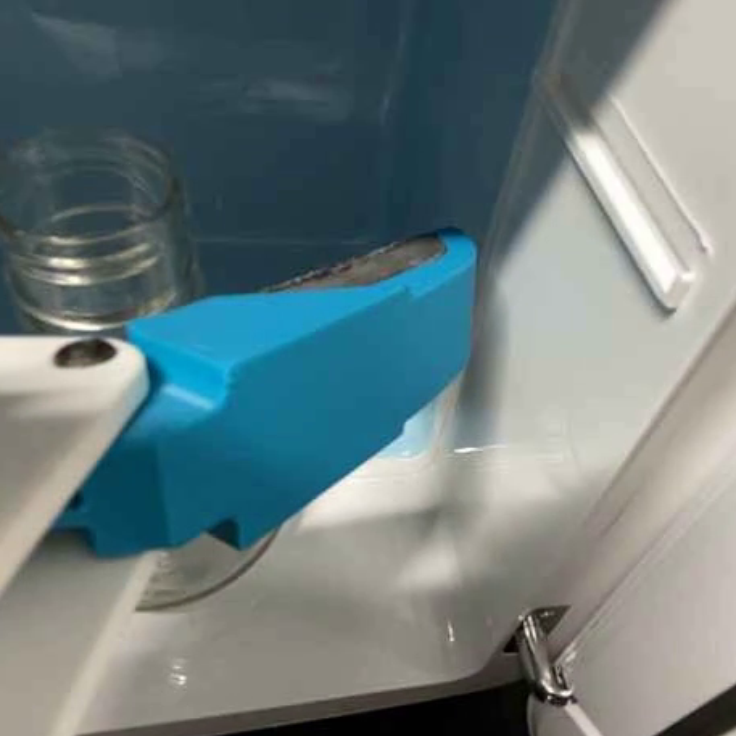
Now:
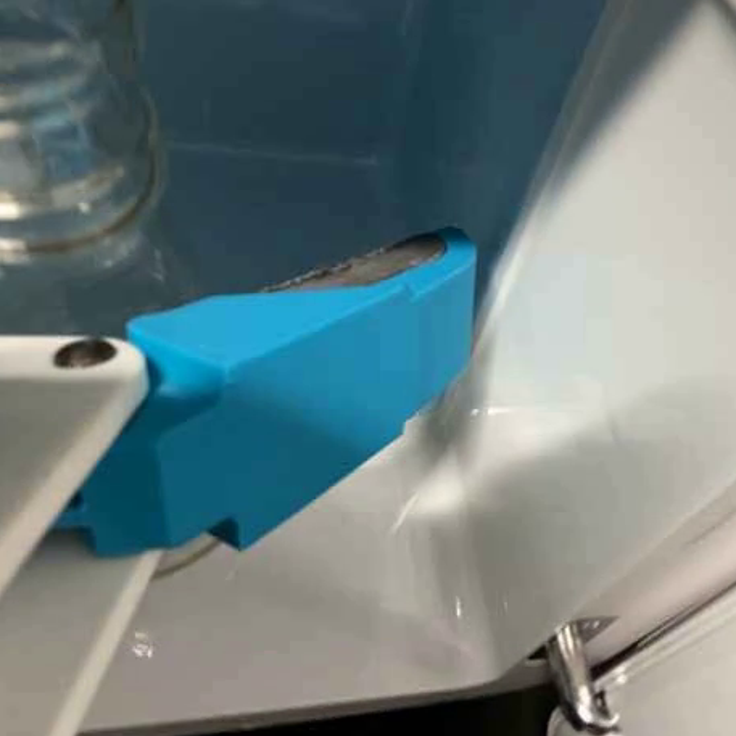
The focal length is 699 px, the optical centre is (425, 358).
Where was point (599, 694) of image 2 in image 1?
[559, 673]
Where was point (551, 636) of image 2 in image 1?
[518, 626]
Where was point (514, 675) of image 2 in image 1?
[492, 670]
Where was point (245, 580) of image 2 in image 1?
[266, 605]
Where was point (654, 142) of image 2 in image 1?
[542, 250]
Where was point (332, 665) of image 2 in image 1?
[342, 670]
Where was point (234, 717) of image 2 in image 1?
[263, 717]
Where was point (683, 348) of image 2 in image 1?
[572, 393]
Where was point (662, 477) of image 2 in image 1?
[570, 487]
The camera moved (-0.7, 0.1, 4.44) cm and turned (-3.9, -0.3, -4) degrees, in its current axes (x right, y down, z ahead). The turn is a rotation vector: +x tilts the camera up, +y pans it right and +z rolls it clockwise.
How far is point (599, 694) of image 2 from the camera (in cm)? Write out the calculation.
Same point in image 1: (559, 673)
Lens distortion: small
With the camera's turn undone = (559, 673) rotated by (3.9, 0.3, 4) degrees = (539, 626)
Disparity in y = 626 − 694 = -68 px
Pixels from centre = 626 − 358 = 268 px
Depth = (focal length × move down − pixels from centre × move ahead) / disparity = (699 × 0.1 − 268 × 4.44) / (-68) = (69.9 − 1189.92) / (-68) = -1120.02 / (-68) = 16.5 cm
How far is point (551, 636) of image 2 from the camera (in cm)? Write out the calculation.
Same point in image 1: (518, 626)
Lens distortion: small
With the camera's turn undone = (518, 626) rotated by (3.9, 0.3, 4) degrees = (503, 579)
Disparity in y = 579 − 636 = -57 px
Pixels from centre = 579 − 358 = 221 px
Depth = (focal length × move down − pixels from centre × move ahead) / disparity = (699 × 0.1 − 221 × 4.44) / (-57) = (69.9 − 981.24) / (-57) = -911.34 / (-57) = 16.0 cm
